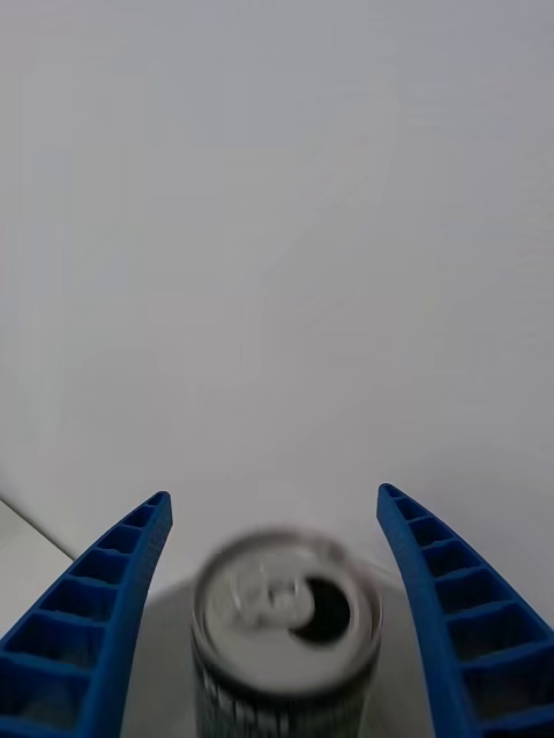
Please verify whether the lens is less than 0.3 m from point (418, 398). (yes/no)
yes
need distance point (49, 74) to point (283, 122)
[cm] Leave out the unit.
16.2
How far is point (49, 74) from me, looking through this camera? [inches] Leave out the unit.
9.9
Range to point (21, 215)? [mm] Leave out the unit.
319
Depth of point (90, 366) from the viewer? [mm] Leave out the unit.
336
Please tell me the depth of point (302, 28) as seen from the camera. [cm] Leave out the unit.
16.2
